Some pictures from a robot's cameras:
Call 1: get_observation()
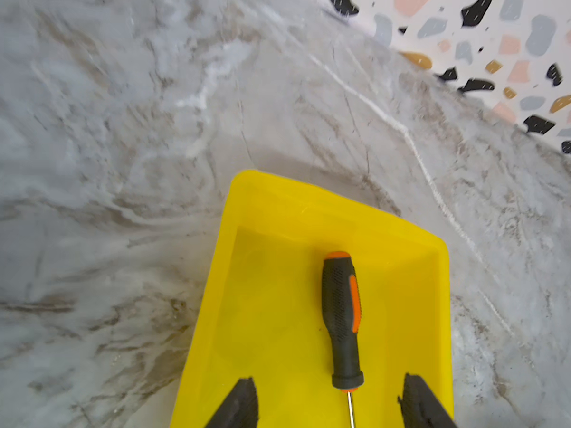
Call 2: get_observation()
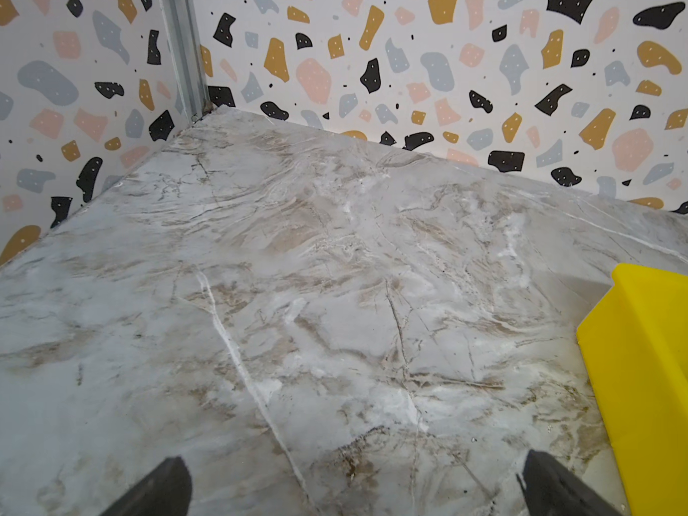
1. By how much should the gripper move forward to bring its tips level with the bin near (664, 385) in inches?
3.9
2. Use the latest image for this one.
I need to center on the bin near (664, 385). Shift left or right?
right
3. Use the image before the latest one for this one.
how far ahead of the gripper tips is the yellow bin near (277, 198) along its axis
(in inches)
5.8
